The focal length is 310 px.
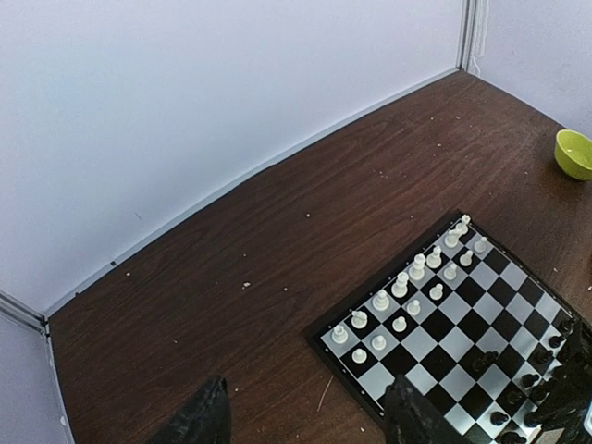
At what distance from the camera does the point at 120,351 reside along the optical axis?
378 millimetres

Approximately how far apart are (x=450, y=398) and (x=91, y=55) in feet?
1.914

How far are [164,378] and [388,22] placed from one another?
72.8 centimetres

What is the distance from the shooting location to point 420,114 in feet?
1.919

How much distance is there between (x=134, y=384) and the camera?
34.7cm

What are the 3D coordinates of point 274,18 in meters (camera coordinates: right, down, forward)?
(-0.046, -0.324, 0.400)

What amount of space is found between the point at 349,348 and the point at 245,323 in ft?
0.450

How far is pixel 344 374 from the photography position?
12.38 inches

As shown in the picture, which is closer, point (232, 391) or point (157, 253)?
point (232, 391)

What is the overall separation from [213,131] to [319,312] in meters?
0.323

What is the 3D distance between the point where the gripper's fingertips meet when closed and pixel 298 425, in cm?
26.4

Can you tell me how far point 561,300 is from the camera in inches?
12.13

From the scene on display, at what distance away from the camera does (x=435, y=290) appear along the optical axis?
0.347m

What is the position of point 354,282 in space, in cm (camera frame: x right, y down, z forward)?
(6.5, 6.6, 39.5)

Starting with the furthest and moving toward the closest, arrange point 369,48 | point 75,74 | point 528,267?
point 369,48 → point 528,267 → point 75,74

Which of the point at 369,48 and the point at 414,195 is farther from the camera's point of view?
the point at 369,48

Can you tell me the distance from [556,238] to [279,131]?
0.509 metres

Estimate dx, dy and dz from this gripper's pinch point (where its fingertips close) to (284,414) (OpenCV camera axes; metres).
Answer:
(-0.024, 0.155, 0.218)

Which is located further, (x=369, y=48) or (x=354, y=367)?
(x=369, y=48)

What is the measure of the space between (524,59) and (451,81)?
21.6cm

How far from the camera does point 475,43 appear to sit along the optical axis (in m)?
0.654

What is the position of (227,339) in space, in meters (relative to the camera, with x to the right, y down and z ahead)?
(-0.098, 0.139, 0.373)

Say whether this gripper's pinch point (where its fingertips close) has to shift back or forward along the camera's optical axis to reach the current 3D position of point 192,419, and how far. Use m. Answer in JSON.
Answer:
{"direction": "back", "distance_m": 0.028}

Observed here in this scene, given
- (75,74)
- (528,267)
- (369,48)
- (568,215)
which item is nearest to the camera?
(75,74)

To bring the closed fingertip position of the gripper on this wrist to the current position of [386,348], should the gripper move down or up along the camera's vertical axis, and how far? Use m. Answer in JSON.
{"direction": "down", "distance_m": 0.078}

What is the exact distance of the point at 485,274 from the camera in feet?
1.156

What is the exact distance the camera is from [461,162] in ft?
1.609
